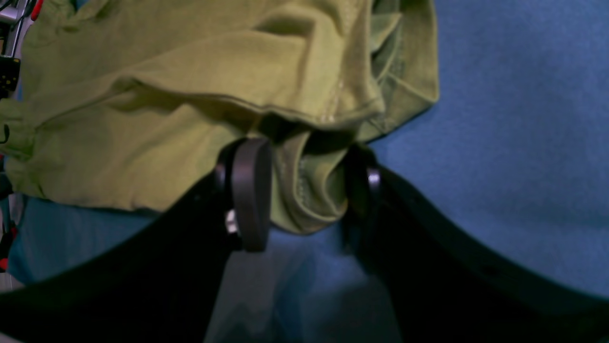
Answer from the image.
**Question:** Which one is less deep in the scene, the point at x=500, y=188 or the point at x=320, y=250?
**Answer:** the point at x=500, y=188

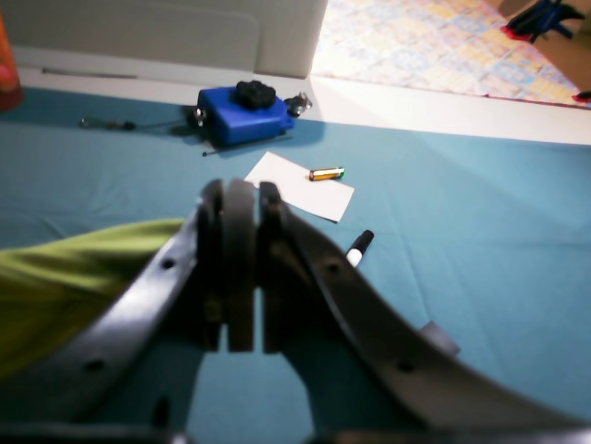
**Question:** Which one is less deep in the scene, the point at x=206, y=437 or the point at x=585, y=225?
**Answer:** the point at x=206, y=437

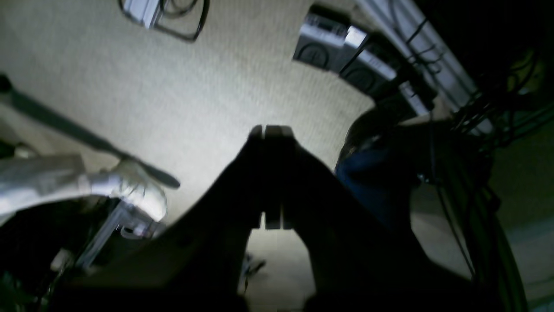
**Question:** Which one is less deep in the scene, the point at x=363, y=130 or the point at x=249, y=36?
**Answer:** the point at x=249, y=36

